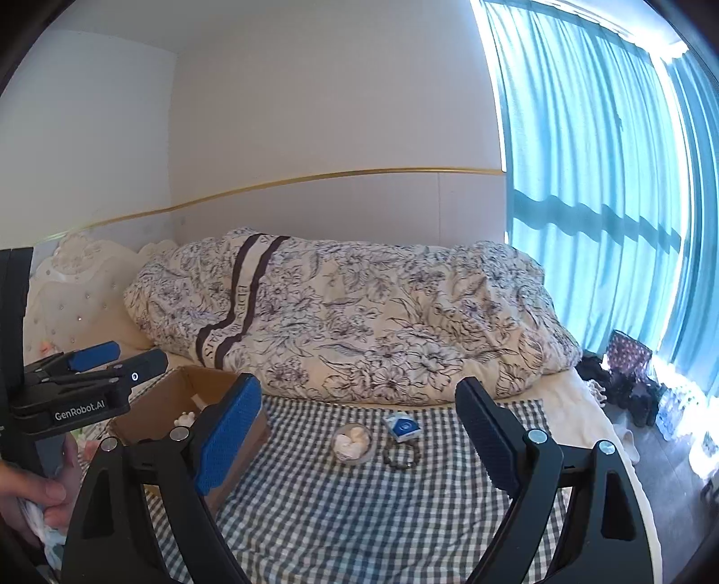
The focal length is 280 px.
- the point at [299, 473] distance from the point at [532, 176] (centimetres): 152.4
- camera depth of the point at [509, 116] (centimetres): 99.9
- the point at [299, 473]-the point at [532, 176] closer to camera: point at [299, 473]
